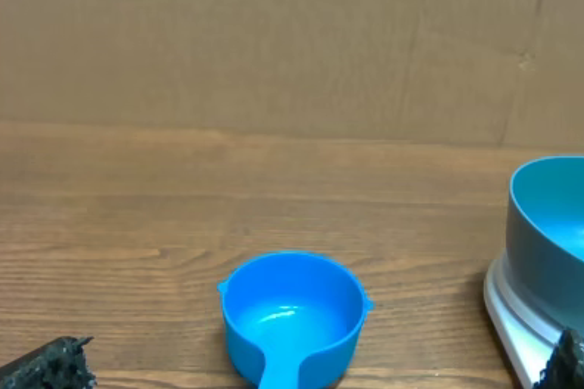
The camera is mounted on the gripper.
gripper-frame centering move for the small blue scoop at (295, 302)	Left by 19 millimeters, down by 138 millimeters.
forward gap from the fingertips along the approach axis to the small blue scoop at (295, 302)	192 millimeters.
